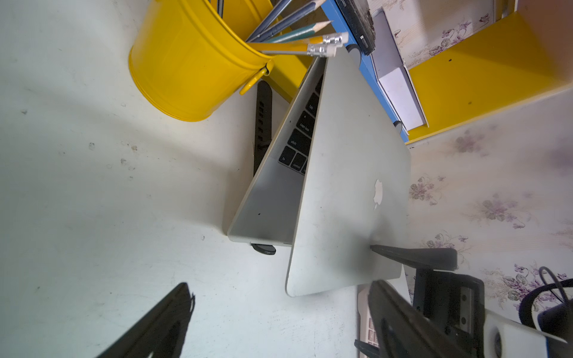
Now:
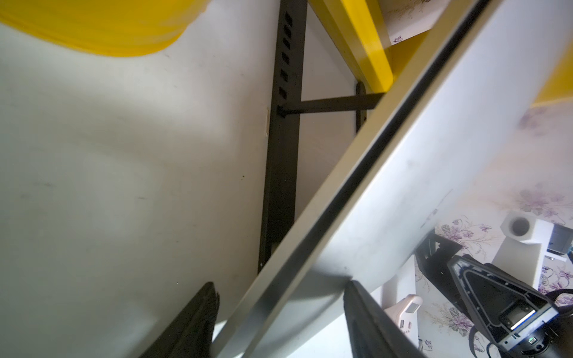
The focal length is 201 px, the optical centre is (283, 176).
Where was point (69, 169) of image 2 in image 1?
[183, 158]
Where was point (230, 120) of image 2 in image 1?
[233, 147]
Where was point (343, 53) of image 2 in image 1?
hidden
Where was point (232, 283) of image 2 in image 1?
[235, 217]
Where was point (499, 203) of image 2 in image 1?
[469, 215]
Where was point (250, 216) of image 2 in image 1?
[243, 190]
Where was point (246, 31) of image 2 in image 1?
[240, 111]
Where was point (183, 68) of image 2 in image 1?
[214, 128]
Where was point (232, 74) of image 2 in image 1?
[233, 129]
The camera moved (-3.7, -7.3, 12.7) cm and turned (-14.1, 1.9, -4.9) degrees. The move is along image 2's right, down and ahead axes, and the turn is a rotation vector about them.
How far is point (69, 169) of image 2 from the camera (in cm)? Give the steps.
In image 1: (183, 158)
Lens distortion: small
Without the rotation = (183, 158) rotated by (14.1, -1.9, 4.9) degrees = (172, 95)
Disparity in x = 172 − 69 = 103 px
Pixels from centre = 172 − 283 = -111 px
Depth = (focal length × move right − pixels from centre × move ahead) / disparity = (201 × (-3.7) − (-111) × 12.7) / 103 = (-743.7 − (-1409.7)) / 103 = 666 / 103 = 6.5 cm
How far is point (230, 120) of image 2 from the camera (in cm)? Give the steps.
In image 1: (233, 147)
Lens distortion: small
Without the rotation = (233, 147) rotated by (14.1, -1.9, 4.9) degrees = (227, 88)
Disparity in y = 88 − 120 = -32 px
Pixels from centre = 88 − 176 = -88 px
Depth = (focal length × move down − pixels from centre × move ahead) / disparity = (201 × (-7.3) − (-88) × 12.7) / (-32) = (-1467.3 − (-1117.6)) / (-32) = -349.7 / (-32) = 10.9 cm
